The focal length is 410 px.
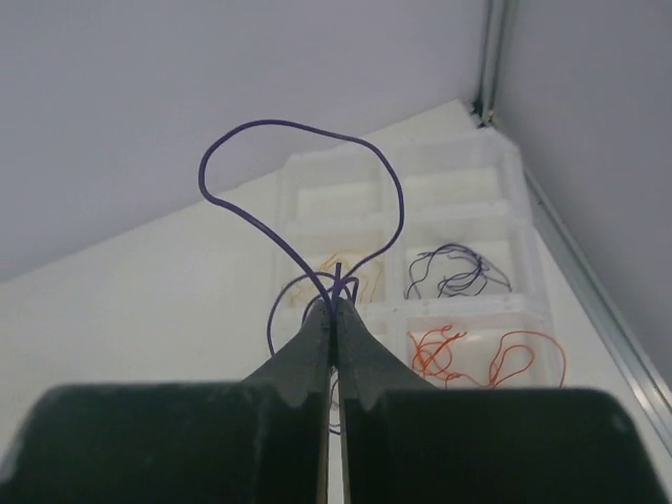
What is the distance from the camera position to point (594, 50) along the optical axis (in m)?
0.418

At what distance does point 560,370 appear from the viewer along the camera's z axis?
467 millimetres

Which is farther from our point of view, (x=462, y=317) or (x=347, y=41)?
(x=347, y=41)

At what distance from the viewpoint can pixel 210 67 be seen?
51.2 cm

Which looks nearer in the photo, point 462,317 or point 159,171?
point 462,317

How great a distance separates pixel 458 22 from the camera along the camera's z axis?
21.84 inches

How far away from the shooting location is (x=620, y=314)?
52.1 cm

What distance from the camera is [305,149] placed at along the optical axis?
68.9cm

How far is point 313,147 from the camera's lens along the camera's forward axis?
69.0 cm

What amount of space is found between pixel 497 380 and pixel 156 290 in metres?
0.526

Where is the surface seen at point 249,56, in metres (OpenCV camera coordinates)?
(-0.111, -0.254, 0.514)

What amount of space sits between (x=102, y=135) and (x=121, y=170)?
70 mm

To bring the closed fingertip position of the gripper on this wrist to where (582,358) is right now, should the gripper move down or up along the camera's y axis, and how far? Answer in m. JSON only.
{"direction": "down", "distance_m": 0.104}

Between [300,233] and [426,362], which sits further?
[300,233]

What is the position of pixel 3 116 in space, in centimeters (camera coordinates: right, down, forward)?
(-40.3, -17.1, 49.0)

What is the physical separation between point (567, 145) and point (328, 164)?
329 mm

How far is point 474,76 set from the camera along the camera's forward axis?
2.132 feet

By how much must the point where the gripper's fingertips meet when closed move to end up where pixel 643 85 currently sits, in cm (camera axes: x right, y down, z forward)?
(28.3, -17.6, 22.4)

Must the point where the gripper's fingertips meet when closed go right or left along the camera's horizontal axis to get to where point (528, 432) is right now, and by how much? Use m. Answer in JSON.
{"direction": "right", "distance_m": 0.016}

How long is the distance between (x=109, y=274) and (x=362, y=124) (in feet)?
1.645

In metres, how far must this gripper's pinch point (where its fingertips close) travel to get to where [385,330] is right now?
0.349

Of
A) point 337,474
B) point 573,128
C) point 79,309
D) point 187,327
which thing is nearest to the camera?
point 337,474

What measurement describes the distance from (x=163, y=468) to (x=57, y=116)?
2.028 ft

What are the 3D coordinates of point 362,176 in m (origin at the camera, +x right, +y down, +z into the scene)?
(0.040, -0.126, 0.641)

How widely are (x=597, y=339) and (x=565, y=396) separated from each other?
1.842ft

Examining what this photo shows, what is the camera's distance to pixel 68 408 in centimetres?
3.3

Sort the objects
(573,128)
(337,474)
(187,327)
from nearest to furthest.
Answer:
(337,474), (573,128), (187,327)
